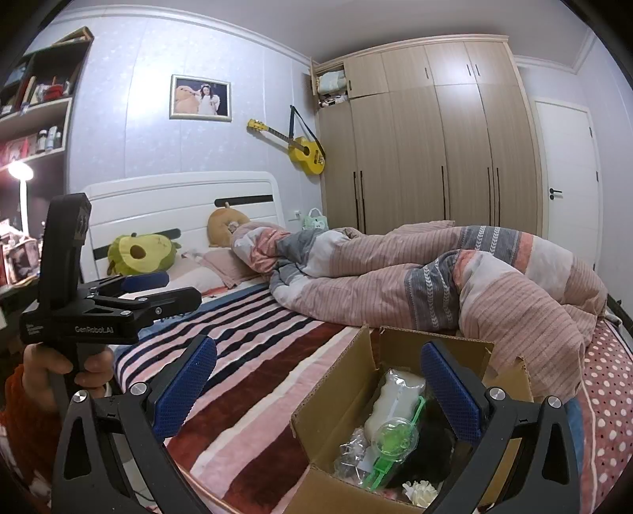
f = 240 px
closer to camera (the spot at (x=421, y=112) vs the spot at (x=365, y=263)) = The spot at (x=365, y=263).
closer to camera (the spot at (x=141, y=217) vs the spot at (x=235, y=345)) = The spot at (x=235, y=345).
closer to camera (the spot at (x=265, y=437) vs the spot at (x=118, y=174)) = The spot at (x=265, y=437).
